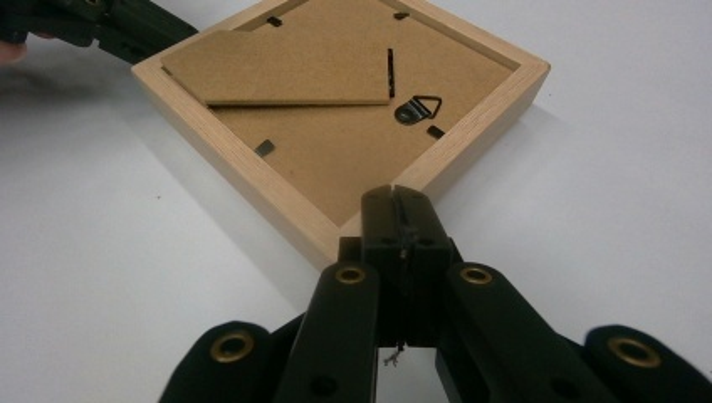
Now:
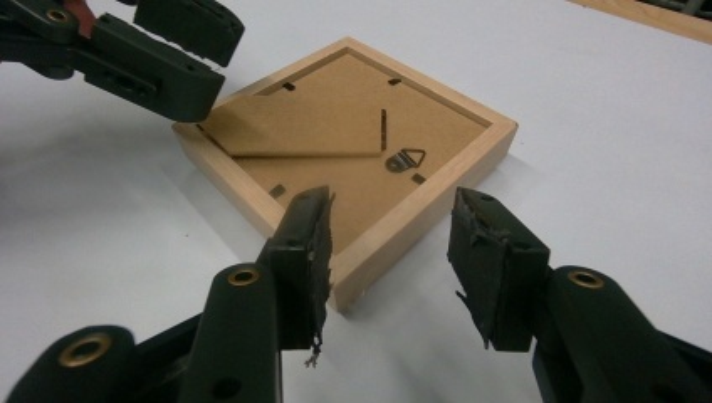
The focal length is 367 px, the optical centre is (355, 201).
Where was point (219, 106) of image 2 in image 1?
[189, 44]
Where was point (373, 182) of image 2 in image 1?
[381, 136]
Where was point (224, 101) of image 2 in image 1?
[195, 38]
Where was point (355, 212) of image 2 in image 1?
[360, 173]
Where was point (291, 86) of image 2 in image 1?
[277, 21]
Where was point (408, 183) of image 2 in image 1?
[423, 137]
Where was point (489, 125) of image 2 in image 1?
[516, 67]
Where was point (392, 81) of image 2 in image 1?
[398, 15]
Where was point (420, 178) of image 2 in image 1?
[437, 131]
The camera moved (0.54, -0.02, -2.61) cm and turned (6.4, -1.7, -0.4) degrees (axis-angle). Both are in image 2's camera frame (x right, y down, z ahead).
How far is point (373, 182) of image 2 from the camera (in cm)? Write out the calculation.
In image 1: (381, 136)
Lens distortion: small
Without the rotation = (381, 136) rotated by (-6.4, 1.7, 0.4) degrees = (392, 178)
Shift in x = 392 - 373 = 19 px
Pixels from centre = 392 - 355 = 37 px
Depth = (focal length × move right - pixels from centre × move ahead) / shift = (367 × 0.54 - 37 × (-2.61)) / 19 = (198.18 - (-96.57)) / 19 = 294.75 / 19 = 15.5 cm
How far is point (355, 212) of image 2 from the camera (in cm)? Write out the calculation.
In image 1: (360, 173)
Lens distortion: small
Without the rotation = (360, 173) rotated by (-6.4, 1.7, 0.4) degrees = (371, 214)
Shift in x = 371 - 355 = 16 px
Pixels from centre = 371 - 355 = 16 px
Depth = (focal length × move right - pixels from centre × move ahead) / shift = (367 × 0.54 - 16 × (-2.61)) / 16 = (198.18 - (-41.76)) / 16 = 239.94 / 16 = 15.0 cm
